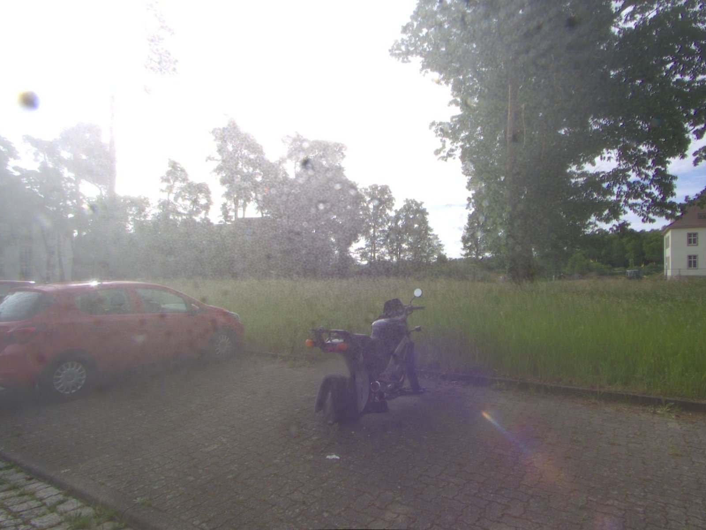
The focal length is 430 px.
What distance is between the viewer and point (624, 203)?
25.4 m

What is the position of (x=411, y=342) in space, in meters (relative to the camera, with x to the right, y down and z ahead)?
(0.73, 0.92, 5.36)

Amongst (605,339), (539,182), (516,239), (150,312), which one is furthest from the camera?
(516,239)

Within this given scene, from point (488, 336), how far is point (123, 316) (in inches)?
212

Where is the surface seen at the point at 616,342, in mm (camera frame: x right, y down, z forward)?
(3646, 1025, 5946)

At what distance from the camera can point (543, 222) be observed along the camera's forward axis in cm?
2003

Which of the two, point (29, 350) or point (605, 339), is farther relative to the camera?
point (605, 339)

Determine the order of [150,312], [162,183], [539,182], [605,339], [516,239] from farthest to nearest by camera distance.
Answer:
[162,183] > [516,239] > [539,182] > [150,312] > [605,339]

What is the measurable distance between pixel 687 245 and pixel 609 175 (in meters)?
67.5

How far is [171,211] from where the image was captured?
75.8m

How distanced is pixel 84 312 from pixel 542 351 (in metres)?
6.27

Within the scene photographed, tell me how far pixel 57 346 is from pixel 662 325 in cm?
850

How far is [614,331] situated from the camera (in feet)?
21.4

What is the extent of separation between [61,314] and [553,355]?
260 inches

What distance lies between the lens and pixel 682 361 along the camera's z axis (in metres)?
5.26

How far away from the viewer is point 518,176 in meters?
18.9

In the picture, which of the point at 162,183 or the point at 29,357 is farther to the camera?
the point at 162,183

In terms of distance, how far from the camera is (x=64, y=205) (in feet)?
244

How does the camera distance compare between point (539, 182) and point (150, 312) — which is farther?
point (539, 182)

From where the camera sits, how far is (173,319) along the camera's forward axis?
6.84m

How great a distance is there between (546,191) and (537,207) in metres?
1.31

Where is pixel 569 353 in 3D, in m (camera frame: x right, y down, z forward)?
(3.03, 1.19, 6.03)

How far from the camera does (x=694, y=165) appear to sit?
4212cm
